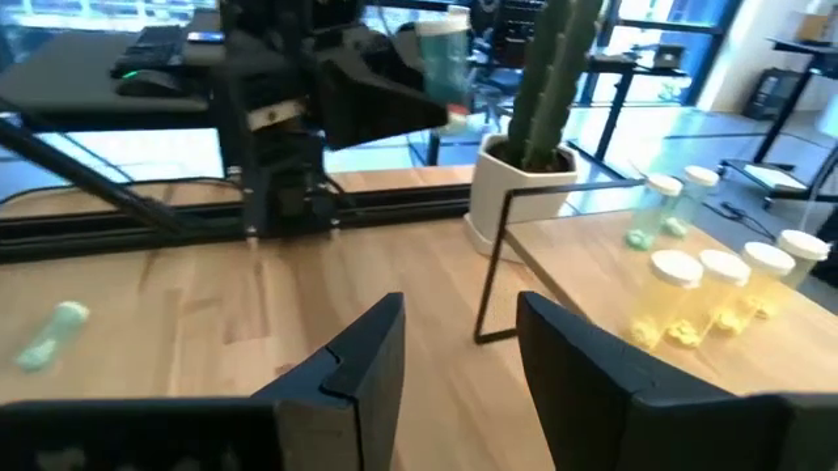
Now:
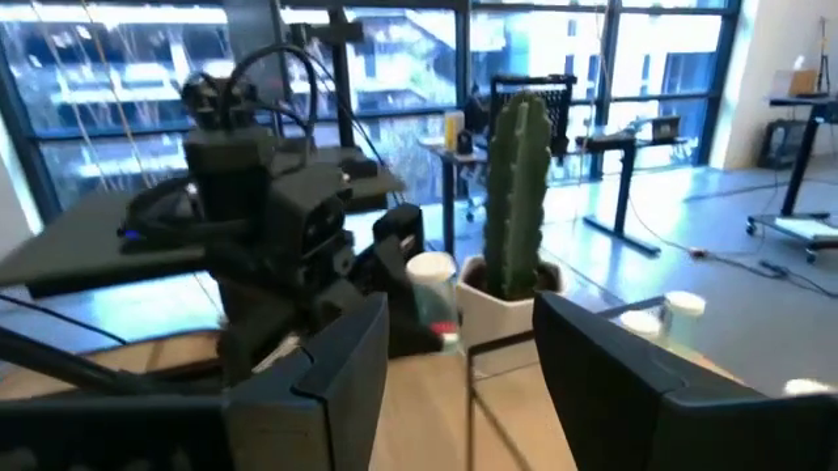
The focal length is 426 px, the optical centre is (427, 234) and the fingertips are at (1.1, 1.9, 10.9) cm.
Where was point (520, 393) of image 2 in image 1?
[547, 239]
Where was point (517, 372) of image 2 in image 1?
[544, 222]
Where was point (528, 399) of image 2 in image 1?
[554, 245]
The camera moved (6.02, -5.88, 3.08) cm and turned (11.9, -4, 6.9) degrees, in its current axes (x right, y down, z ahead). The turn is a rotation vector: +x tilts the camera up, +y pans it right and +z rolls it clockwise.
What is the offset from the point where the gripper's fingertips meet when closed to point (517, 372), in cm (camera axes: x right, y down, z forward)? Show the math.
Match in image 1: (544, 222)
Lens distortion: small
Corrected for the turn = (544, 222) rotated by (-11.9, 4, -6.9) degrees = (581, 295)
Shift in y = 295 - 372 = -77 px
Pixels from centre = 295 - 234 = 61 px
Depth = (focal length * move down - pixels from centre * move ahead) / shift = (426 * (-5.88) - 61 * 3.08) / (-77) = (-2504.88 - 187.88) / (-77) = -2692.76 / (-77) = 35.0 cm
Right of the camera = (x - centre x) * depth / focal length = (517 - 427) * 35.0 / 426 = 7.4 cm
Down from the camera = (y - centre y) * depth / focal length = (372 - 234) * 35.0 / 426 = 11.3 cm
From the fingertips = (right, down, depth) - fingertips = (7.4, 11.3, 35.0) - (1.1, 1.9, 10.9) = (6.3, 9.4, 24.1) cm
Between the fingers? no
